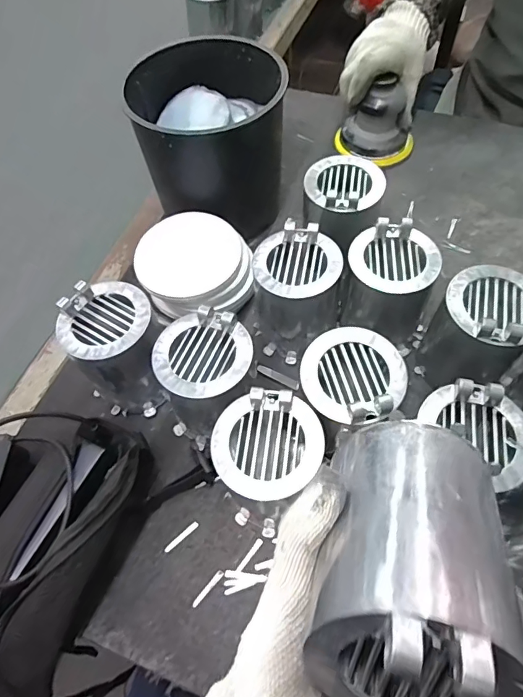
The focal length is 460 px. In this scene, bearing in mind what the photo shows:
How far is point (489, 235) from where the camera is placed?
23.92 inches

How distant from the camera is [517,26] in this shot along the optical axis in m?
0.712

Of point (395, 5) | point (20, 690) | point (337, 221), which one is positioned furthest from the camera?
point (395, 5)

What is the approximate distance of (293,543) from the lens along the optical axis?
8.73 inches

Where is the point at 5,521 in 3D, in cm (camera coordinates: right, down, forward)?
(-21.8, 14.7, 39.4)

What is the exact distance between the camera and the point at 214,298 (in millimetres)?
504

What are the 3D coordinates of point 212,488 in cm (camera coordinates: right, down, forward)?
(-4.8, 13.7, 45.4)

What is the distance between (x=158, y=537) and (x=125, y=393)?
14.1cm

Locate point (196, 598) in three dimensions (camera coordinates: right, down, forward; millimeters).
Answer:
(-57, 220, 407)

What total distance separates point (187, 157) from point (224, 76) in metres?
0.135

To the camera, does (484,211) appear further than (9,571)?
Yes

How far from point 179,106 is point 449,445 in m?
0.526

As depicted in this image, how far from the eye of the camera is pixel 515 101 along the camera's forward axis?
0.731 meters

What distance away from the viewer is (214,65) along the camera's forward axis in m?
0.565

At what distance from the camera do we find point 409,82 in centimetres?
65.0

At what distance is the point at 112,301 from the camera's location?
17.58 inches

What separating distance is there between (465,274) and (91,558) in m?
0.409

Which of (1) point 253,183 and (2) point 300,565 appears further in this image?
(1) point 253,183

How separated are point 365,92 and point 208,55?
0.217 metres

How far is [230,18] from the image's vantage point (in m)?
0.861

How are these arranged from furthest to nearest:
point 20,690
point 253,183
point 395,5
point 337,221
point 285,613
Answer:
point 395,5 → point 253,183 → point 337,221 → point 20,690 → point 285,613

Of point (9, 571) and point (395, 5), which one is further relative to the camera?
point (395, 5)

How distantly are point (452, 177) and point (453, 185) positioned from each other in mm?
20
